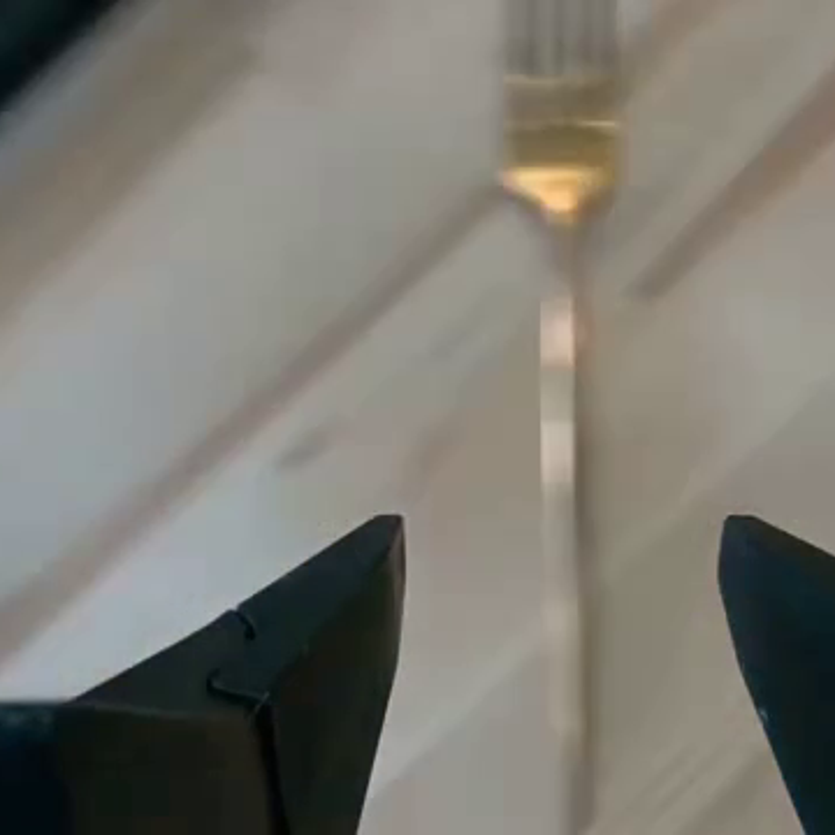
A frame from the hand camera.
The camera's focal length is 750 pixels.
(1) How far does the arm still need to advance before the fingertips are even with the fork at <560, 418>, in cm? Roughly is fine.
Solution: 9 cm
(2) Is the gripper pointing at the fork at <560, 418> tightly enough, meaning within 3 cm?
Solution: yes
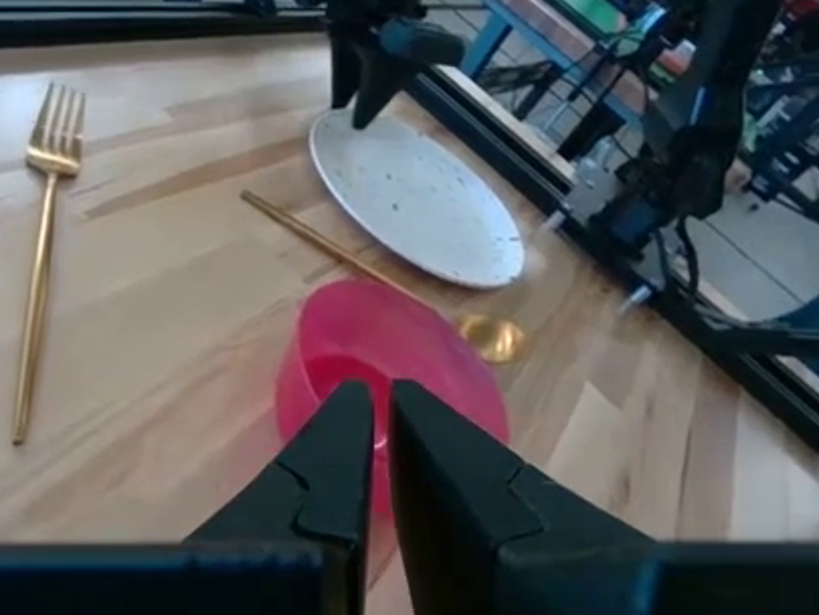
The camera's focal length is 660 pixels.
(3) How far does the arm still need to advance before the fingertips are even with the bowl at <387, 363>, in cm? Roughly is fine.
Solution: 24 cm
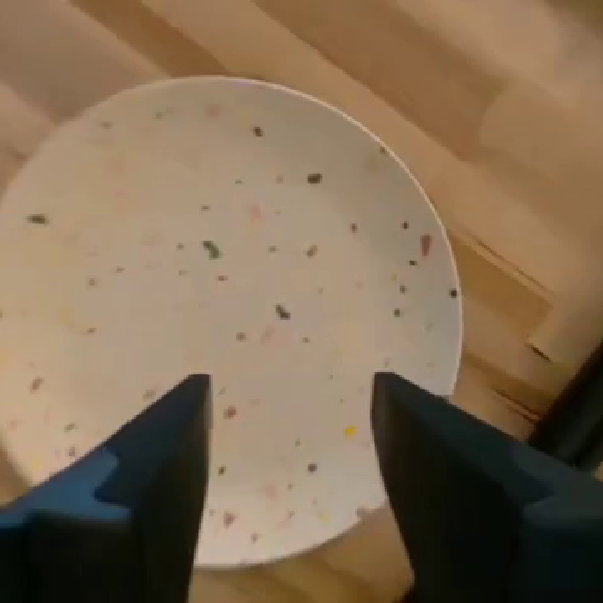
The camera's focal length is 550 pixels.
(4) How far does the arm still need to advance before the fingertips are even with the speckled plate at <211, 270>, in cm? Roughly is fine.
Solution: 12 cm
